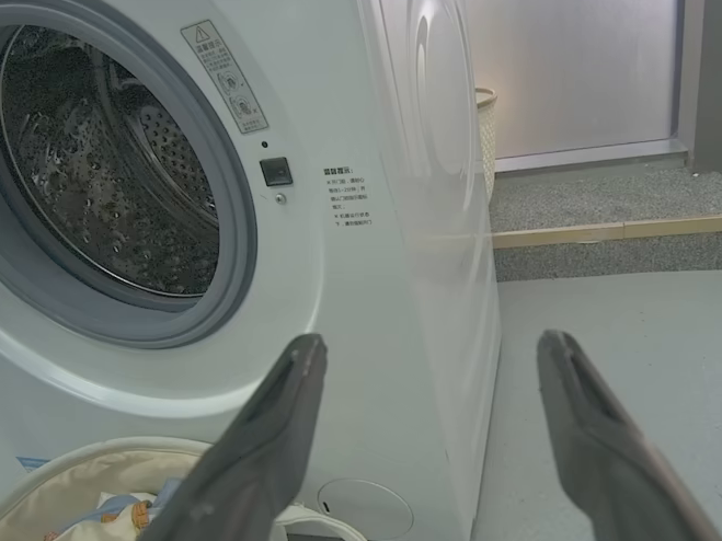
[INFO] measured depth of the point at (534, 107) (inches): 51.7
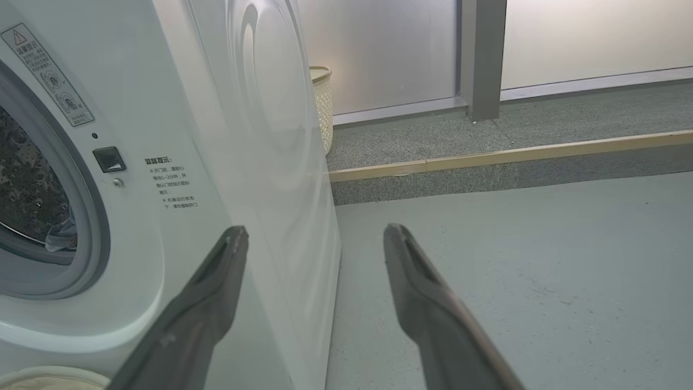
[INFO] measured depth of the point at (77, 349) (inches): 16.7
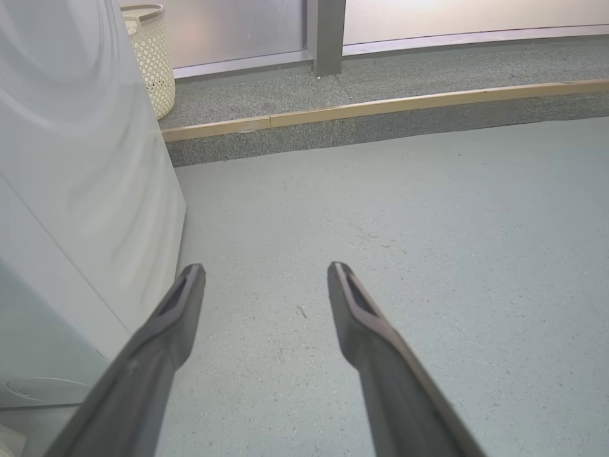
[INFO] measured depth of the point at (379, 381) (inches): 3.0
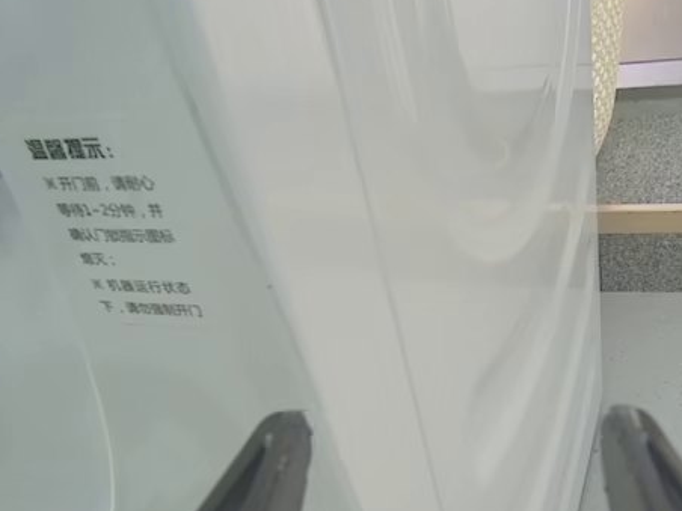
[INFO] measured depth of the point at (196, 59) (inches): 6.1
